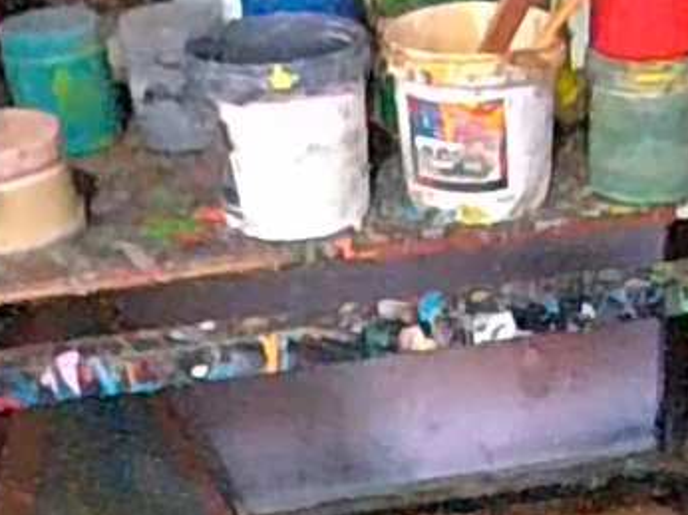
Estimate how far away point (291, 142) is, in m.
0.844
